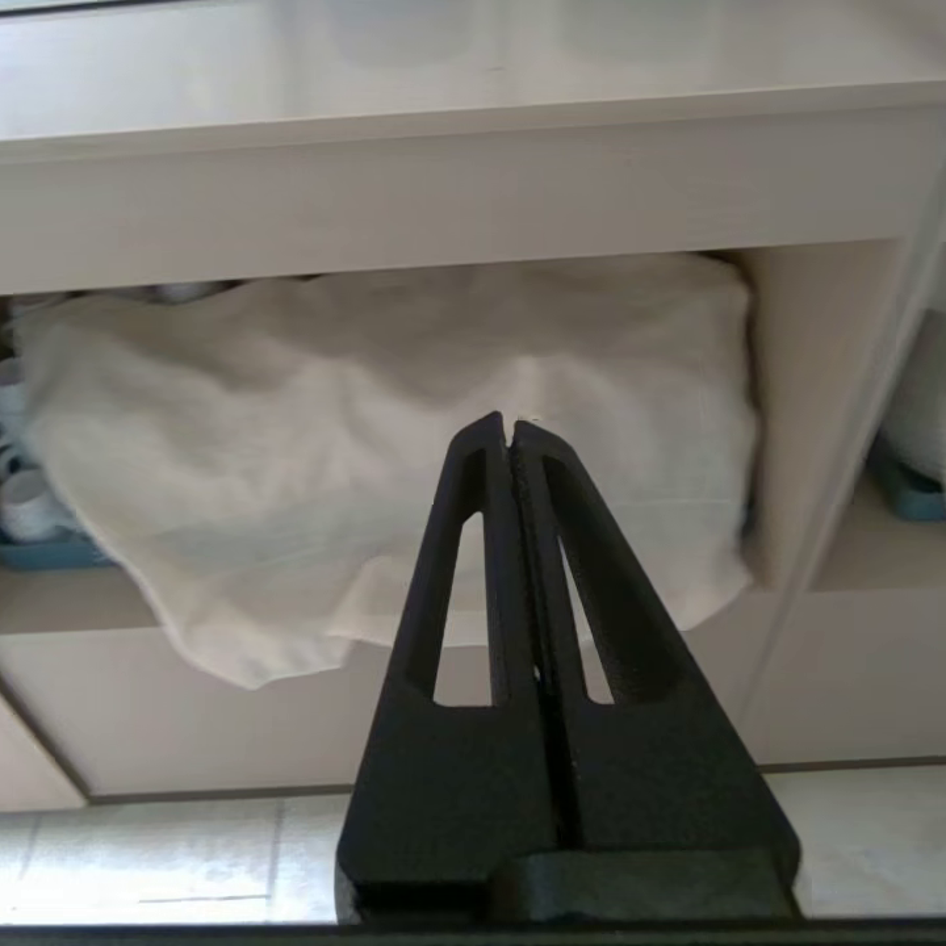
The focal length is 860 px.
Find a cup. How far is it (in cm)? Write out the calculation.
Pixel: (40, 520)
Edge pixels: (7, 481), (51, 539)
Size in pixels = sqrt((51 - 7)**2 + (539 - 481)**2) = 73 px
Real size ~ 7.5 cm
Depth = focal length * real size / size in pixels = 860 * 7.5 / 73 = 88.4 cm
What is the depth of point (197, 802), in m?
1.120
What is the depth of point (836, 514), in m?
0.745
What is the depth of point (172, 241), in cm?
54.2
